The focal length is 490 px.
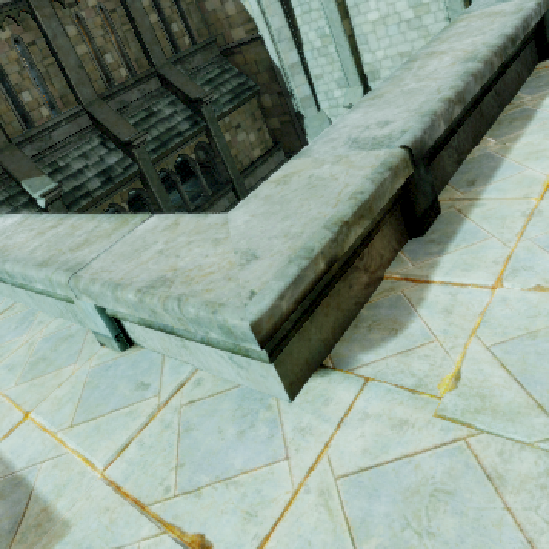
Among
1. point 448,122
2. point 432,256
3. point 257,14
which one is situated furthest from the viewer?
point 257,14

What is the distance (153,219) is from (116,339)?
0.86 meters

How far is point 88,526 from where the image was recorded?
2.17 meters

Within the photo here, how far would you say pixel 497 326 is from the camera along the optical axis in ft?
7.81

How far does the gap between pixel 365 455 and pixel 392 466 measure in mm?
110

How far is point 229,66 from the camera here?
58.7ft

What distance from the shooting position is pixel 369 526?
6.09 ft

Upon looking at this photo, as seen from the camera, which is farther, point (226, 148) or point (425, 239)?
point (226, 148)

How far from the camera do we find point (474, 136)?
389 centimetres

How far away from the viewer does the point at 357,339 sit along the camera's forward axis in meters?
2.64

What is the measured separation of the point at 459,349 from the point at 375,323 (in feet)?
1.40

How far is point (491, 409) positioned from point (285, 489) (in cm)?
82

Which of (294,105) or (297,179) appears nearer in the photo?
(297,179)

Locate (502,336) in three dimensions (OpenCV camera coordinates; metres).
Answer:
(0.94, 0.24, 2.33)

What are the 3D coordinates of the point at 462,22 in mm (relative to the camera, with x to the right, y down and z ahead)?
(1833, -2527, 4943)

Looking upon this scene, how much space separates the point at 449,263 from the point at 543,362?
80 cm

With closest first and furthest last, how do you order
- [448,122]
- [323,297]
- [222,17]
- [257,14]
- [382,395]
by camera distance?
[382,395]
[323,297]
[448,122]
[257,14]
[222,17]

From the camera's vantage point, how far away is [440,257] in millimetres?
2917

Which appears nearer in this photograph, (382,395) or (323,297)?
(382,395)

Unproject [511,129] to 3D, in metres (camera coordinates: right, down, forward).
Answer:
(1.76, -1.13, 3.97)

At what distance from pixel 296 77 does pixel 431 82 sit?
1395 centimetres

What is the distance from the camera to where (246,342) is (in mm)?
2083

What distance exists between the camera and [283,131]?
62.5 ft
